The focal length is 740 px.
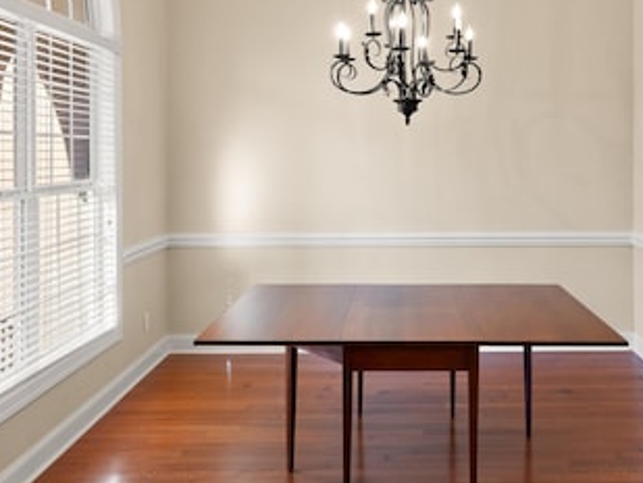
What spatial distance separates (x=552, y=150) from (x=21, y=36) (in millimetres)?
3155

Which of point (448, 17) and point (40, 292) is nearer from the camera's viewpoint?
point (40, 292)

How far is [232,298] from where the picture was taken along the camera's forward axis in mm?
5027

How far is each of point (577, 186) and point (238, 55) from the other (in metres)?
2.38

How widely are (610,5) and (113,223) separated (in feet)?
10.9

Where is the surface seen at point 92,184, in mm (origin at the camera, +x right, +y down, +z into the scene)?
(-1145, -301, 3916)

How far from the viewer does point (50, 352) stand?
3.51 m

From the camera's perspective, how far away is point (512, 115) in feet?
15.4

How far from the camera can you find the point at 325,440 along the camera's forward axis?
11.6ft

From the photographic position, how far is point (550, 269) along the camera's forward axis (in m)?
4.80

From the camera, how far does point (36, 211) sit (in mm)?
3353

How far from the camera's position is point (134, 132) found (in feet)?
14.2

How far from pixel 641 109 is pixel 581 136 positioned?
0.41m

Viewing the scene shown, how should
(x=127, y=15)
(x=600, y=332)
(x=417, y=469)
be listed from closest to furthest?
(x=600, y=332) < (x=417, y=469) < (x=127, y=15)

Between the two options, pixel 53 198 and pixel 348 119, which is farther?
pixel 348 119

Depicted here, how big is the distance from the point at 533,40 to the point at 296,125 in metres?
1.65

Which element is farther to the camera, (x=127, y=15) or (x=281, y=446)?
(x=127, y=15)

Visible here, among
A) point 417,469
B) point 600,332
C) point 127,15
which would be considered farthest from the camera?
point 127,15

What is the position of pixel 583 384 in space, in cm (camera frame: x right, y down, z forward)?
(148, 80, 417)

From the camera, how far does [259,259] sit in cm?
498

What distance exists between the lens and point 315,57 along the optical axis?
4772 mm

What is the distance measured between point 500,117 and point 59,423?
303cm

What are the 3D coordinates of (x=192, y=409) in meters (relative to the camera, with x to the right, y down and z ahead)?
(-0.64, 0.84, 4.01)
